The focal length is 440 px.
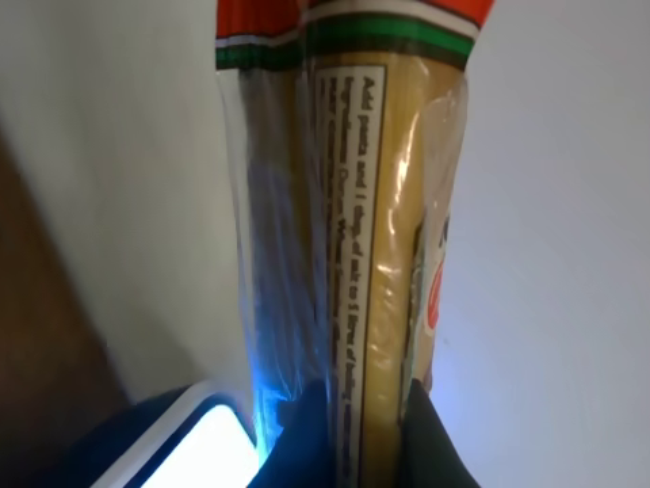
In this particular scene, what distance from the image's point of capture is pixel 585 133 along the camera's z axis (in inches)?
8.69

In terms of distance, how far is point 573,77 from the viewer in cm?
21.9

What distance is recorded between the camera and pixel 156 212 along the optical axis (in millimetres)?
277

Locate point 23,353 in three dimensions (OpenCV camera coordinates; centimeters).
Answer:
(-15.5, 5.6, 23.9)

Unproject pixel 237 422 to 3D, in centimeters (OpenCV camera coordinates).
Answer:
(-4.4, 9.2, 23.0)

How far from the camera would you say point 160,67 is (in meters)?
0.27

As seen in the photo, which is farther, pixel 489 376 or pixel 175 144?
pixel 175 144

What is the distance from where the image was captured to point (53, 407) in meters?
0.24

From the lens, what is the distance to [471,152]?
9.19 inches

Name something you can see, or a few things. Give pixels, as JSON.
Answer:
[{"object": "long packet", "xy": [355, 204]}]

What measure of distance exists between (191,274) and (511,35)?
0.23 m

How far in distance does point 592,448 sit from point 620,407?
2.9cm

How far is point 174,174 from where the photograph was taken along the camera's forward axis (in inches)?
10.73

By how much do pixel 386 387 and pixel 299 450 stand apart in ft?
0.05

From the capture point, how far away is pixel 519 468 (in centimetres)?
24.7

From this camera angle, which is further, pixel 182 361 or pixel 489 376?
pixel 182 361

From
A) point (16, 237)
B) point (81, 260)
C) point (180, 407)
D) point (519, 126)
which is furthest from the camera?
point (81, 260)

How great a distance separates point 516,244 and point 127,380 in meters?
0.25
